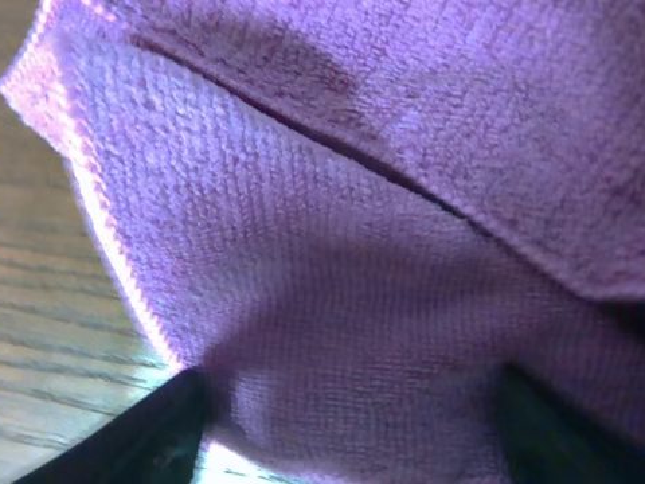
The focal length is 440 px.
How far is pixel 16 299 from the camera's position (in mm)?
120

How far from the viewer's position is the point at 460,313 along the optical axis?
0.288 ft

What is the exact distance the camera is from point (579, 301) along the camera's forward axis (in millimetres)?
85

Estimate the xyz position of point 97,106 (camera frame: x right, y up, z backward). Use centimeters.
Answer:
(-5.2, 3.1, -10.2)

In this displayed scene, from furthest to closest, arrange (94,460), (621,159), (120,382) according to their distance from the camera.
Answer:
(120,382) > (621,159) > (94,460)

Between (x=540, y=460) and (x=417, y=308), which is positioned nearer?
(x=540, y=460)

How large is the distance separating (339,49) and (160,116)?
44mm

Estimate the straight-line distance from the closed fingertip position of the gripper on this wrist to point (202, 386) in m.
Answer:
0.031

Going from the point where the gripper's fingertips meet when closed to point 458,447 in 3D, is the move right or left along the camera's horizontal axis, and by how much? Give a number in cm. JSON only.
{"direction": "right", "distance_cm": 2.5}

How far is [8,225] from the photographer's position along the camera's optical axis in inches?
4.77

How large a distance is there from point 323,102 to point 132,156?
0.150 feet

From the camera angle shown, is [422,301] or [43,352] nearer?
[422,301]

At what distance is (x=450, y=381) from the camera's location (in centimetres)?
8.7

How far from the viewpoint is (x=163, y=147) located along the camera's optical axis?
10.0cm

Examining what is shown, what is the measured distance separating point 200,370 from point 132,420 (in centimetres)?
2.3

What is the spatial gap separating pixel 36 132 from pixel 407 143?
0.098 meters

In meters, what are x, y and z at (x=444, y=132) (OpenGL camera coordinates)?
(0.028, 0.025, -0.098)

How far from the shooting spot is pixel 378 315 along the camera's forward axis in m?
0.090

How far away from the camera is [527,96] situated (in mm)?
95

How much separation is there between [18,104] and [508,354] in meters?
0.136

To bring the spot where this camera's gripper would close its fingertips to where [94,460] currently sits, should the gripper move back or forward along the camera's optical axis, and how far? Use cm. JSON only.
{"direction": "back", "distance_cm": 3.1}

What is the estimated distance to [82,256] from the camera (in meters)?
0.118

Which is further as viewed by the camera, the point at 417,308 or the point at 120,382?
the point at 120,382

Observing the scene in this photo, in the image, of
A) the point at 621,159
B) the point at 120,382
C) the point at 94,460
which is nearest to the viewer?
the point at 94,460

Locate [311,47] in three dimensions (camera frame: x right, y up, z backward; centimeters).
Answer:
(-0.3, 4.6, -10.4)

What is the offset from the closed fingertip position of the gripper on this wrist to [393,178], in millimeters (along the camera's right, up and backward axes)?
(12, 49, -2)
